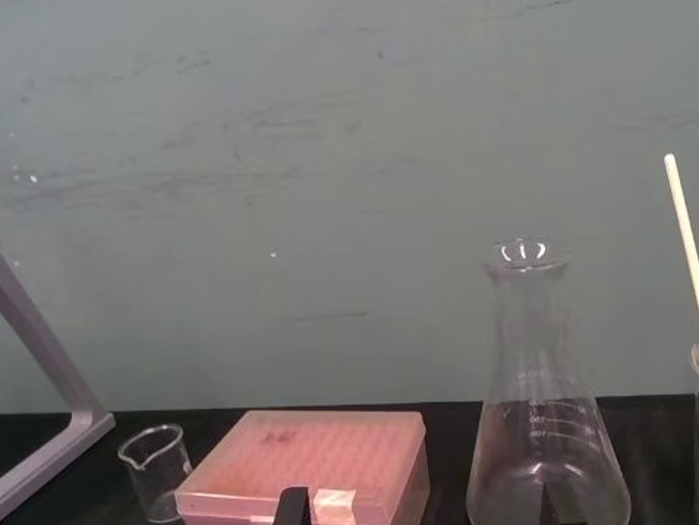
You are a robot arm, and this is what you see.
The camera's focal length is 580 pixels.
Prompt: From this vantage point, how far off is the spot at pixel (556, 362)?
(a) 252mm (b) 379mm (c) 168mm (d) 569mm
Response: a

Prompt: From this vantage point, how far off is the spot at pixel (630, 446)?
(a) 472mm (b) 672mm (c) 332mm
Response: c

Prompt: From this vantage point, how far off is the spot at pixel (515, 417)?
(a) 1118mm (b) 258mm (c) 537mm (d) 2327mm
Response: b

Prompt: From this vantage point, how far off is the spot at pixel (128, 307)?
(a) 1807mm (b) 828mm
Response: b

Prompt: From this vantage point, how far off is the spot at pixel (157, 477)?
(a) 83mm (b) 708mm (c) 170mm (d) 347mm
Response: d

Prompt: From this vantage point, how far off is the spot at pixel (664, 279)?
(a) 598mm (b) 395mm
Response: a

